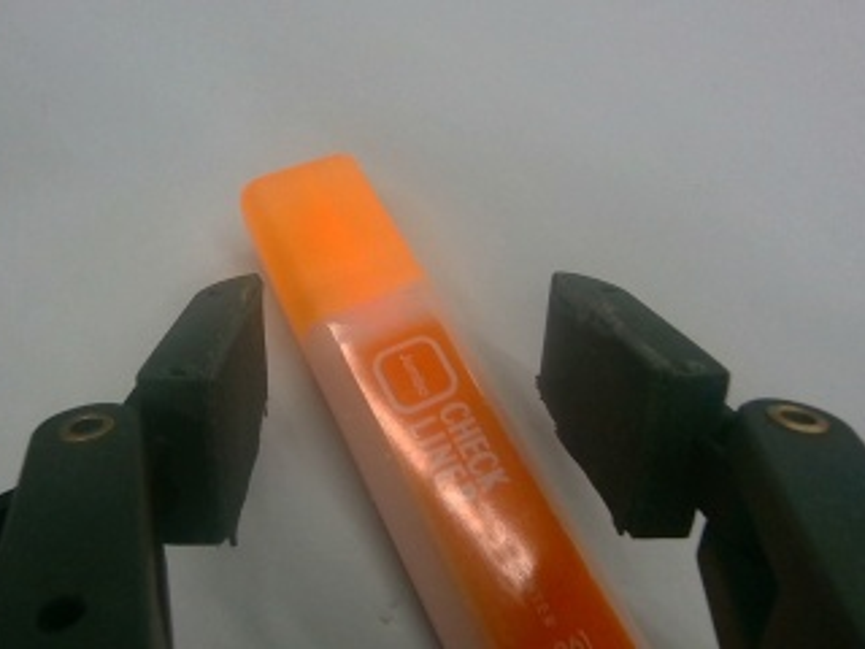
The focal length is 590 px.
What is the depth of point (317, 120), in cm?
15.4
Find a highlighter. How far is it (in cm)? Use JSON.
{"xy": [509, 590], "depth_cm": 8.1}
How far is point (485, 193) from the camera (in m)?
0.14
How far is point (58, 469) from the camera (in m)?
0.06
